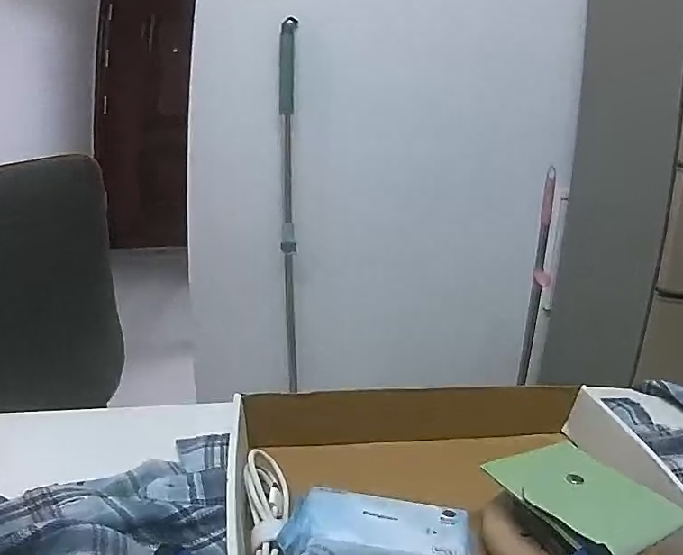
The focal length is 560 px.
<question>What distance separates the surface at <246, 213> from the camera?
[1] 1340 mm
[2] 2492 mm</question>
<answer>1</answer>
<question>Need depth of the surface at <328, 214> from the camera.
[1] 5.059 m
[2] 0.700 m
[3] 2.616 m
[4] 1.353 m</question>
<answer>4</answer>
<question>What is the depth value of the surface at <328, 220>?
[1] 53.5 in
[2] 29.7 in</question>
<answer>1</answer>
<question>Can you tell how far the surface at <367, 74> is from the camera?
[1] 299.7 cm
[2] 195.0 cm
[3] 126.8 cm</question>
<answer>3</answer>
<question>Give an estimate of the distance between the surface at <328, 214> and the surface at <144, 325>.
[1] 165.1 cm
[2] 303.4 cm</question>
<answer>1</answer>
